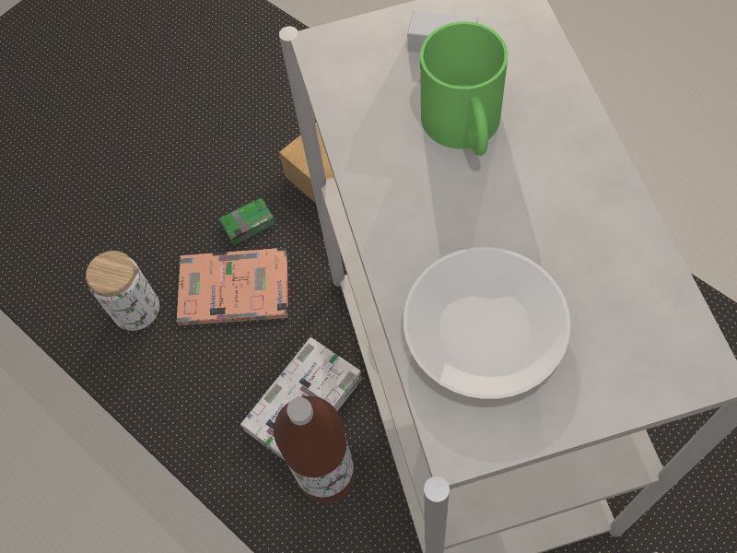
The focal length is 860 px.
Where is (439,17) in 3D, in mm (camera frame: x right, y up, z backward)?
(74, 268, -890)

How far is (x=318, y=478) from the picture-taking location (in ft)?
3.801

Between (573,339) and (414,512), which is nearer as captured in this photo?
(573,339)

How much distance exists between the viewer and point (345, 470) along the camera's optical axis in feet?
3.944

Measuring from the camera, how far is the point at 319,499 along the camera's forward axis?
126.8 cm

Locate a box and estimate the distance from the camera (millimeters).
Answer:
(247,221), 1495 millimeters

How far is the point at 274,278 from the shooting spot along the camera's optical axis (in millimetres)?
1451

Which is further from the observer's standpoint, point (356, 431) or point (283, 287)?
point (283, 287)

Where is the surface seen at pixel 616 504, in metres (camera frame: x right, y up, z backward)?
(0.364, -0.335, -1.262)

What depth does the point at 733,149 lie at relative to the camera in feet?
8.000

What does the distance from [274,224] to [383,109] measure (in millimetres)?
669

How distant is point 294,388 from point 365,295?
29.9cm

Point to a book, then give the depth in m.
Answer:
(232, 287), 1.449 m

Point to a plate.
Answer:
[486, 323]

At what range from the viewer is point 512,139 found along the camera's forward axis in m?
0.848

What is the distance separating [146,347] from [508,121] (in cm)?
80.8

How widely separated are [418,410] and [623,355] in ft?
0.599

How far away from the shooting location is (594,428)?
0.712 meters

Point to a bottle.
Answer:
(315, 448)

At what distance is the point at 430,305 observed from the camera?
760 mm

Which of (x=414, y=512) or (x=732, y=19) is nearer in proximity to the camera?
(x=414, y=512)
